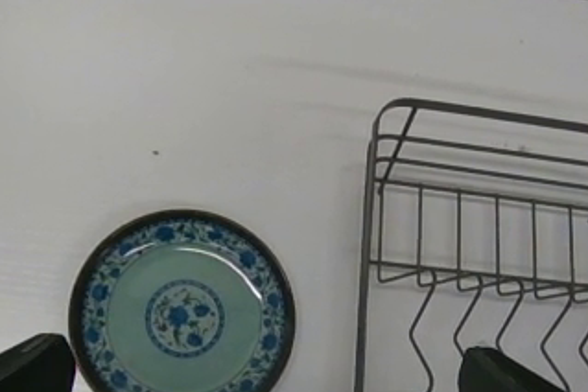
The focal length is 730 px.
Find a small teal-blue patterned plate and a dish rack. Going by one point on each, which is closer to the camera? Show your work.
Small teal-blue patterned plate: pixel (183, 310), depth ≈ 49.9 cm
Dish rack: pixel (526, 236), depth ≈ 56.0 cm
Compare the depths: 49.9 < 56.0
Answer: small teal-blue patterned plate
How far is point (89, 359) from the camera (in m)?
0.474
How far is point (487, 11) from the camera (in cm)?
59.4
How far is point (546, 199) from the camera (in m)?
0.570
